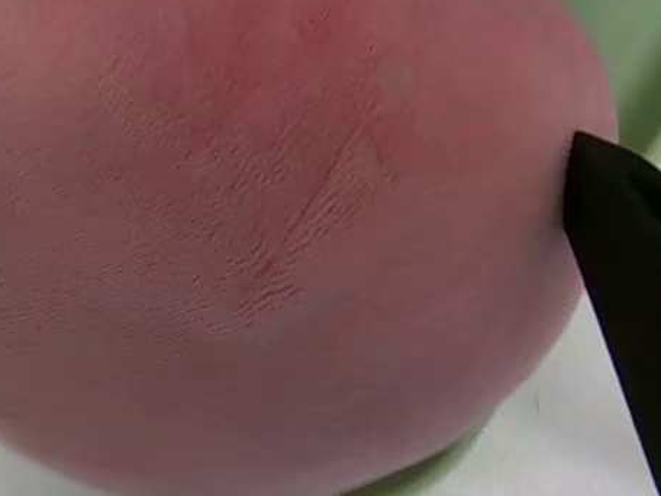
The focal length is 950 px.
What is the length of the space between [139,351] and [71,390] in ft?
0.045

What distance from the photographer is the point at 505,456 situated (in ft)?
0.660

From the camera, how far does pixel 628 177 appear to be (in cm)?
12.7

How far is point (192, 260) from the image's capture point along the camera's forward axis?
0.413 feet

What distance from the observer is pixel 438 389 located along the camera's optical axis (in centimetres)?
14.2

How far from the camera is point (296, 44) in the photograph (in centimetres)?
12.2

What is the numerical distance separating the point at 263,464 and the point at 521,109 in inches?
2.47

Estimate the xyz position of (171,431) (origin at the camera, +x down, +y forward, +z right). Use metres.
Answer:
(0.027, 0.141, -0.024)

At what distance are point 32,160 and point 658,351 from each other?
76mm

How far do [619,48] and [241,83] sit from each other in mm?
96

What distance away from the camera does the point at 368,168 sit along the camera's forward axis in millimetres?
127

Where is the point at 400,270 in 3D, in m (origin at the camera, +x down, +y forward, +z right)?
(0.003, 0.133, 0.008)

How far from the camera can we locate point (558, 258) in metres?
0.142

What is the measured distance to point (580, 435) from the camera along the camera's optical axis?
0.659ft

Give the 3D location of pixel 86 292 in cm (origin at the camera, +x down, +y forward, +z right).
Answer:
(0.6, 12.7, -3.4)

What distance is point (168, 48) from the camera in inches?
4.61
